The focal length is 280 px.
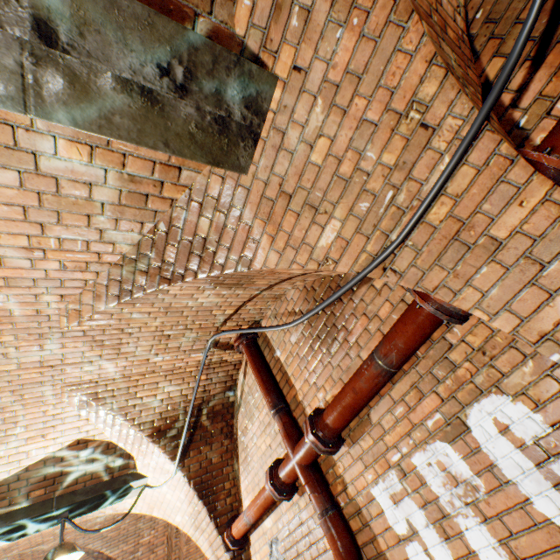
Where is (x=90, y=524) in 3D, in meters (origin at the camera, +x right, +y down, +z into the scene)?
(-3.60, 4.65, 5.32)

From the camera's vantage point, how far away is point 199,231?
2057 mm

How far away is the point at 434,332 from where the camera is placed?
186 centimetres

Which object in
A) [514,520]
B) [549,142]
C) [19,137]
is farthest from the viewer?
[514,520]

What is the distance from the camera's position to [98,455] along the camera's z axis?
3570mm

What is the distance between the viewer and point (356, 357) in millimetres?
2377

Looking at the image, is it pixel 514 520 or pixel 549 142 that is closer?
pixel 549 142

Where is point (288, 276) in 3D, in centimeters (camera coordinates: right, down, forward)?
(8, -4, 253)

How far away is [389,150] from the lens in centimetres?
151

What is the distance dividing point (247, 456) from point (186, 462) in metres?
0.82

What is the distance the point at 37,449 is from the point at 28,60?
379 cm

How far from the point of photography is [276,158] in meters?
1.73

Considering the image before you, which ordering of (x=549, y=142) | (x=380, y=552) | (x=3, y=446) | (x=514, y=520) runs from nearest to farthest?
(x=549, y=142) → (x=514, y=520) → (x=380, y=552) → (x=3, y=446)

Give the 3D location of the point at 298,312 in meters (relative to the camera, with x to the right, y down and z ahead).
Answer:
(0.20, 0.35, 3.03)

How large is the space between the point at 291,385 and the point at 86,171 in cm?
264

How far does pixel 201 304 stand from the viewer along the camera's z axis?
9.37 ft

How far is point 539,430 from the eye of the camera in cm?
142

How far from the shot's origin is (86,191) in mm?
1683

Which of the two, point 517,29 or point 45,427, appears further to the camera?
point 45,427

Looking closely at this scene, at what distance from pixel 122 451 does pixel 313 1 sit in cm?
491

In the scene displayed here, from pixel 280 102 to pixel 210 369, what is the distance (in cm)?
326

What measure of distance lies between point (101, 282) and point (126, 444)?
8.50 feet
